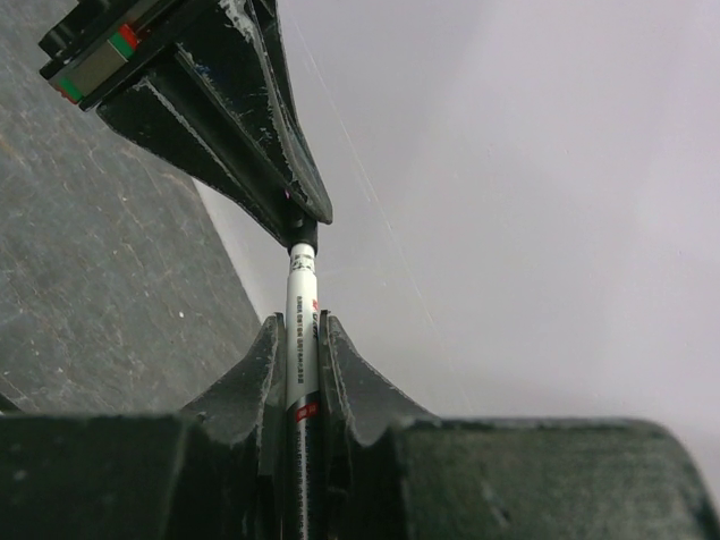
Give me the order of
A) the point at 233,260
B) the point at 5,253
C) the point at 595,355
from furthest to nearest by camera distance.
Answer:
the point at 233,260
the point at 595,355
the point at 5,253

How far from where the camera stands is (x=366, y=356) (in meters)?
0.73

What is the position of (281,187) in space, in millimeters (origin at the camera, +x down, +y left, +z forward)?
(-29, 28, 172)

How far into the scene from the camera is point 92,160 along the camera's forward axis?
546mm

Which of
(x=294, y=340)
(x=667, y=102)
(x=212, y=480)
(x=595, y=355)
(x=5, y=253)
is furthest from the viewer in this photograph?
(x=595, y=355)

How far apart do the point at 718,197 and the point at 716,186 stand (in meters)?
0.01

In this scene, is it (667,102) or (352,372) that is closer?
(352,372)

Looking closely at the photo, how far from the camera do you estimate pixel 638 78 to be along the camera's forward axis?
567 mm

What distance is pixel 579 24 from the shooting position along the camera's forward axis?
57.0cm

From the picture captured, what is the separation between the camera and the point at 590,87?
58.2cm

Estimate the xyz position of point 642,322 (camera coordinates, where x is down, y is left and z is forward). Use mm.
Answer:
(63, -337, 622)

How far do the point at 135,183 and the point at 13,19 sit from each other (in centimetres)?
22.0

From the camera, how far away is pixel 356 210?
2.256 feet

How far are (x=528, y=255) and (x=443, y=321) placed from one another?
0.460 ft

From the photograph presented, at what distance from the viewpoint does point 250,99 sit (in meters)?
0.14

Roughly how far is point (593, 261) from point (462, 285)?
0.516 feet

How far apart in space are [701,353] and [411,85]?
0.47 m

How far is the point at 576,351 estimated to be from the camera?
0.65 m

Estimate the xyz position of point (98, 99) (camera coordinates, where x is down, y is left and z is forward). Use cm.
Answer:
(-5.1, 7.8, 13.8)

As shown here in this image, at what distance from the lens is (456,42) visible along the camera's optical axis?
60.8cm

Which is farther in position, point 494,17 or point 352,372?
point 494,17

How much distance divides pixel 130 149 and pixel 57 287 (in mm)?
242

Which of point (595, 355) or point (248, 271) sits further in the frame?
point (248, 271)
